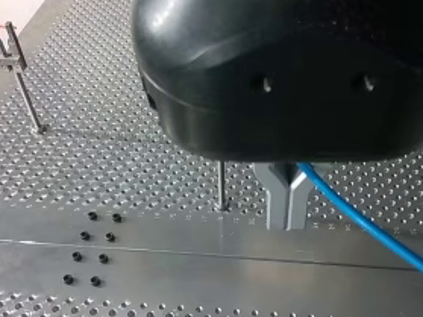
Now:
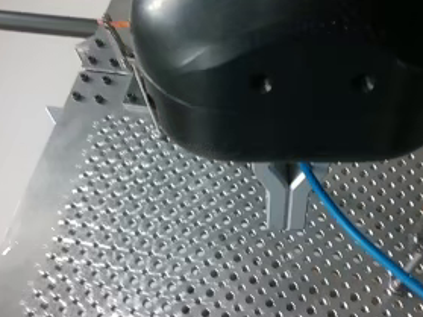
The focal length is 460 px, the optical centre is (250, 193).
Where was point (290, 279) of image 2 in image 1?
out of view
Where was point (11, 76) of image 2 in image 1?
out of view
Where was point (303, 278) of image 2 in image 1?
out of view
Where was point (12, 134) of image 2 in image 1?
out of view
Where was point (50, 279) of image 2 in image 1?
out of view
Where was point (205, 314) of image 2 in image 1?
out of view
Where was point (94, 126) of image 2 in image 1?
out of view
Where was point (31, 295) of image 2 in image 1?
out of view
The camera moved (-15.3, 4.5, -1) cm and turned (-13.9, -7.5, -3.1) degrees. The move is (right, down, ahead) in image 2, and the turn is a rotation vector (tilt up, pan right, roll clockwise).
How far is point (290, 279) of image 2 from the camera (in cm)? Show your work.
In image 1: out of view, so can't triangulate
Depth ≈ 45.7 cm
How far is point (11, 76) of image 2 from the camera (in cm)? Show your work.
In image 1: out of view, so can't triangulate
Depth ≈ 65.5 cm
